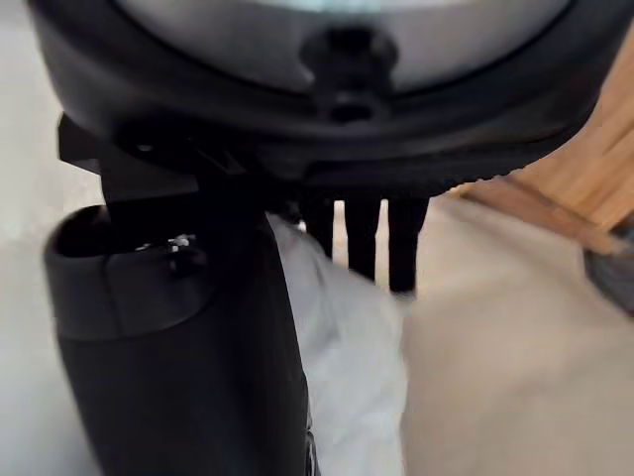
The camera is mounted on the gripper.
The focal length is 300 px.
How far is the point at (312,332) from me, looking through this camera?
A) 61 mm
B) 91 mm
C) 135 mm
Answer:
B) 91 mm
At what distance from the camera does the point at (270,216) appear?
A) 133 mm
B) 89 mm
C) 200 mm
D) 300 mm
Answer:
B) 89 mm
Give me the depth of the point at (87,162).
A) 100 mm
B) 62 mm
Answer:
B) 62 mm
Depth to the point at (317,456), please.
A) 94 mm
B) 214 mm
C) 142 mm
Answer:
A) 94 mm
